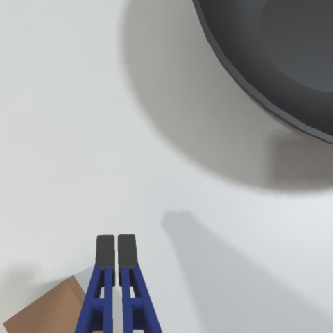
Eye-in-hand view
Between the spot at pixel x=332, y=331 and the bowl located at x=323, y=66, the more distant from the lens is the bowl located at x=323, y=66.
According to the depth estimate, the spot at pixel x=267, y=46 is twenty-two centimetres from the camera.
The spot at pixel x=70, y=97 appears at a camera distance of nineteen centimetres.
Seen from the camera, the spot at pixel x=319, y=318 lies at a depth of eighteen centimetres.
